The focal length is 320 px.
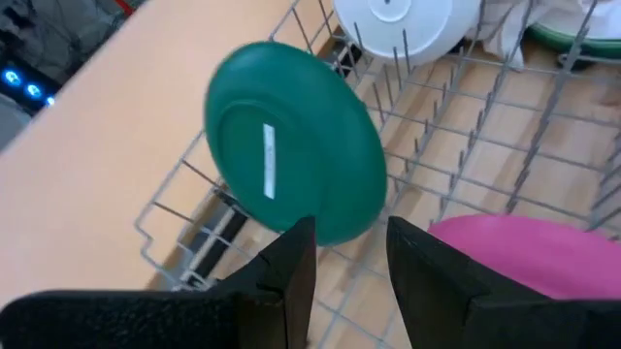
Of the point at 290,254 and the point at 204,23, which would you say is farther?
the point at 204,23

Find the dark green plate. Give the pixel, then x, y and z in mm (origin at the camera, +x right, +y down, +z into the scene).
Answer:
(295, 159), at (-18, -18, 309)

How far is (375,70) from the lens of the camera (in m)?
0.571

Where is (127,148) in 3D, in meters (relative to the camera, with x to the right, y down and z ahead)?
(-0.427, -0.066, 0.717)

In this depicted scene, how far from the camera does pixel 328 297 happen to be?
0.435m

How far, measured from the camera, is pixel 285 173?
12.74 inches

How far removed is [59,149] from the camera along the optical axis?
808 mm

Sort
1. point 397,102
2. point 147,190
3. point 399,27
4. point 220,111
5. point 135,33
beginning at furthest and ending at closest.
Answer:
1. point 135,33
2. point 147,190
3. point 397,102
4. point 399,27
5. point 220,111

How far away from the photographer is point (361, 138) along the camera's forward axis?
0.903 ft

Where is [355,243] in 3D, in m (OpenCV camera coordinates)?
(0.061, 0.096, 0.452)

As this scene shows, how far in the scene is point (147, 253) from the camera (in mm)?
569

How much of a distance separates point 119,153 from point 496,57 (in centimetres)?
78.7

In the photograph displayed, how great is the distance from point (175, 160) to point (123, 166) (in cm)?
14.4

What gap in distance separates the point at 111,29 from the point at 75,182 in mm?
3166

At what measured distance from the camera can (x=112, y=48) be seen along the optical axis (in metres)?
0.942

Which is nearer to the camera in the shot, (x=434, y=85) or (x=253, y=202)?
(x=253, y=202)

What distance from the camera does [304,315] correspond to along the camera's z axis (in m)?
0.083

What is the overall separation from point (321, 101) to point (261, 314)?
0.795 feet
